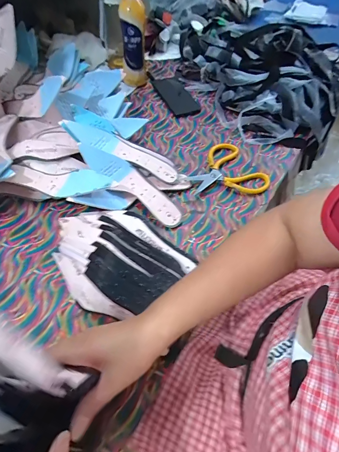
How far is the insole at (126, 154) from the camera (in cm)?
53.1
